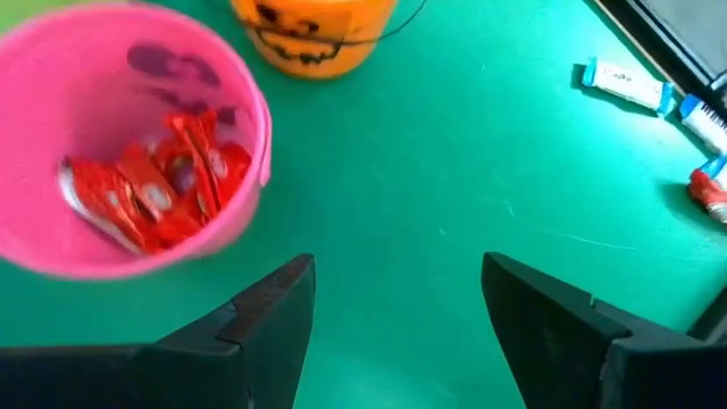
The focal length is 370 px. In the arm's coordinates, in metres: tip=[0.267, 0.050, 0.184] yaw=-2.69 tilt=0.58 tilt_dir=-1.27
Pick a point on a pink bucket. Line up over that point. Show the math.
Pink bucket: at (125, 148)
Going straight down, the gripper lands at: (360, 280)
Error right in the picture ≈ -0.173 m
Error up in the picture ≈ 0.092 m
Picture right, in the arm's axes = (cos(yaw), sin(yaw)) = (cos(-2.69), sin(-2.69)) = (-0.900, -0.436)
Picture up, in the arm's axes = (-sin(yaw), cos(yaw)) = (0.436, -0.900)
Move = error right * picture right + error up * picture up = -0.173 * (-0.900, -0.436) + 0.092 * (0.436, -0.900) = (0.196, -0.007) m
New position = tip + move = (0.267, 0.050) + (0.196, -0.007) = (0.463, 0.043) m
Distance to move = sqrt(0.196^2 + (-0.007)^2) = 0.196 m
Lined up before the move (within 0.02 m)? 0.196 >= 0.02, so no
